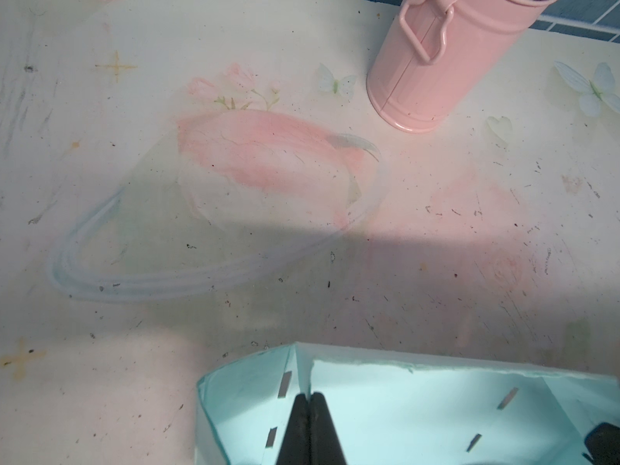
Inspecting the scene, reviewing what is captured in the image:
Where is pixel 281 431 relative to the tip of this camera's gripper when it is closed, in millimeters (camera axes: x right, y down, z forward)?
(-14, 47, 51)

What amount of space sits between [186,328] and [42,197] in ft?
0.457

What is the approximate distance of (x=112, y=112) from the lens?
0.734 feet

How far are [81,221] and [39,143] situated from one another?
70 millimetres

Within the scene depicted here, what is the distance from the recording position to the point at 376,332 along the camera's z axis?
21.0 centimetres

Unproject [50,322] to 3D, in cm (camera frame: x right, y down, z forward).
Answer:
(-17.3, 5.6, 16.8)

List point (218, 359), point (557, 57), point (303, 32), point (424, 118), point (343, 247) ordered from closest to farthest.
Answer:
point (218, 359) < point (343, 247) < point (424, 118) < point (303, 32) < point (557, 57)

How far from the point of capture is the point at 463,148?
292 millimetres

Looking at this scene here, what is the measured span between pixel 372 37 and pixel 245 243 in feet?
0.875

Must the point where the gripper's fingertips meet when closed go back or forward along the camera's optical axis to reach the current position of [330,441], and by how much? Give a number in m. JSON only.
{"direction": "back", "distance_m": 0.024}

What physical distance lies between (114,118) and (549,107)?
1.584ft

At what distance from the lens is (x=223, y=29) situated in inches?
10.78

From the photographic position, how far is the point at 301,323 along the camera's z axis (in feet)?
0.657

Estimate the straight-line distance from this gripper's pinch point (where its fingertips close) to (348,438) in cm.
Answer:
9.6

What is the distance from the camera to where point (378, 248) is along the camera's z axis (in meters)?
0.234

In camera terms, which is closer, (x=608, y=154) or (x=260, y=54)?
(x=260, y=54)

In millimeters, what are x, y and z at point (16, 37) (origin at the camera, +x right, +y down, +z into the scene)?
(-242, -150, 227)

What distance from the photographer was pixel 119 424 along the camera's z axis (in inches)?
6.20

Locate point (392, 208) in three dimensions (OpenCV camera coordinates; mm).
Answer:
(78, -20, 250)

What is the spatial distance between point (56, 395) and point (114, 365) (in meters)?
0.034

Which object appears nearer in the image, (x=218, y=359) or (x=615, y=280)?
(x=218, y=359)

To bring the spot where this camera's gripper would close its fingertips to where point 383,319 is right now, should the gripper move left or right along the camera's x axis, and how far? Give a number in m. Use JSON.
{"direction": "right", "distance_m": 0.063}

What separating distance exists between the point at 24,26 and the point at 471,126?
16.93 inches

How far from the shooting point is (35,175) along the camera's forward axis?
196 millimetres

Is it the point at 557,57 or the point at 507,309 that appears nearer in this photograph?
the point at 507,309

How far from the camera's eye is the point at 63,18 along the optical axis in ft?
0.792

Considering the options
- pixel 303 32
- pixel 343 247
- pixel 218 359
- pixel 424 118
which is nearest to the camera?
pixel 218 359
